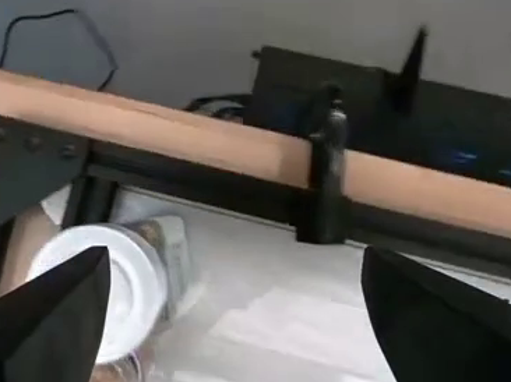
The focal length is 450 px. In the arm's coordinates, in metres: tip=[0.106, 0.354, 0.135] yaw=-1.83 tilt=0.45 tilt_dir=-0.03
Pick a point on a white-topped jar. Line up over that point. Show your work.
White-topped jar: at (136, 286)
Going straight down, the gripper lands at: (248, 249)
Error right in the picture ≈ -0.034 m
Error up in the picture ≈ -0.008 m
Picture right, in the arm's axes = (cos(yaw), sin(yaw)) = (cos(-1.83), sin(-1.83)) = (-0.256, -0.967)
Picture up, in the arm's axes = (-sin(yaw), cos(yaw)) = (0.967, -0.256)
Move = error right · picture right + error up · picture up = -0.034 · (-0.256, -0.967) + (-0.008) · (0.967, -0.256) = (0.001, 0.035) m
New position = tip + move = (0.106, 0.354) + (0.001, 0.035) = (0.107, 0.389) m
Length of the move = √(0.001² + 0.035²) = 0.035 m
Already lined up (within 0.02 m)? 0.035 ≥ 0.02, so no
